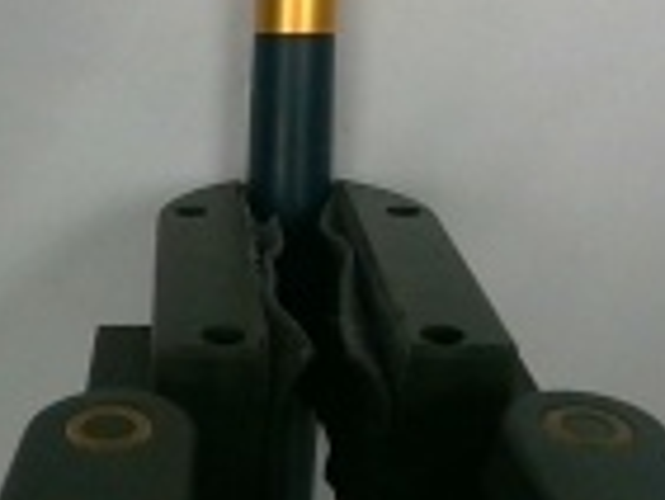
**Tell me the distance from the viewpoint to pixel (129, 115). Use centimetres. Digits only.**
10.3

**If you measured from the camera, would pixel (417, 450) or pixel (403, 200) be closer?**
pixel (417, 450)

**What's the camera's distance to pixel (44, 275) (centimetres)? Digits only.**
10.6

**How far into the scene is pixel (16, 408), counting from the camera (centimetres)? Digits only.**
10.9

